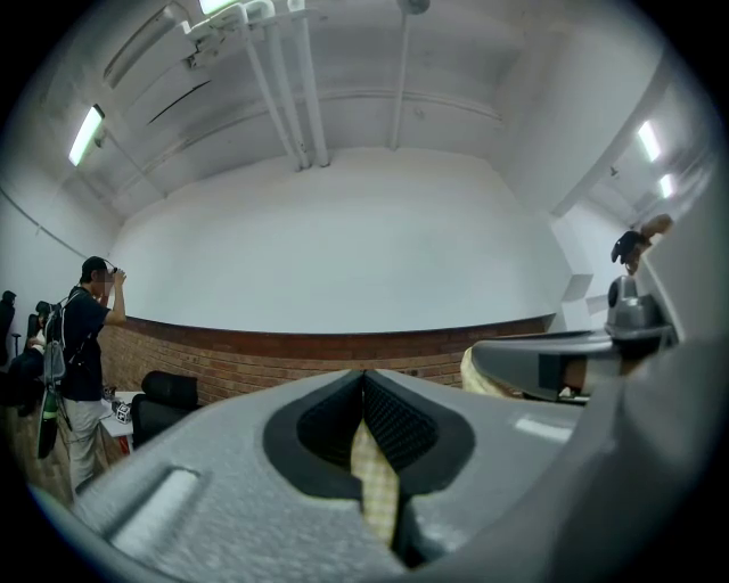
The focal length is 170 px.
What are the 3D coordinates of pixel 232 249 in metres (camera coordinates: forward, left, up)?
(1.019, 0.924, 0.269)

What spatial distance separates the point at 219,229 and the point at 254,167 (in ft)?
2.634

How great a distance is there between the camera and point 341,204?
111.8 centimetres

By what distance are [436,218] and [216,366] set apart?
1779 millimetres

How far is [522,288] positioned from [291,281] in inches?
57.27

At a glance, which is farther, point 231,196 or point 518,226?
point 231,196

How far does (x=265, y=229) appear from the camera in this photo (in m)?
1.065

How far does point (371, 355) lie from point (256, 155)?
2147 millimetres

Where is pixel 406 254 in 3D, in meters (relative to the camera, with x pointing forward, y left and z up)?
(0.976, -0.241, 0.197)

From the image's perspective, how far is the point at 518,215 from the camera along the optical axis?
1.117 metres

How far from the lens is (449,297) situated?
34.93 inches

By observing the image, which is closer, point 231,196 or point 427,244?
point 427,244

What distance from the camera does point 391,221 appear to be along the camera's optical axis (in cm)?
105.9

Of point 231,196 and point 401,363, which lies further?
point 231,196

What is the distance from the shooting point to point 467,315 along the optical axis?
850 mm

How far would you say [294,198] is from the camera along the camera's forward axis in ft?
3.794

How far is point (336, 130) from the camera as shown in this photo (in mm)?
1236
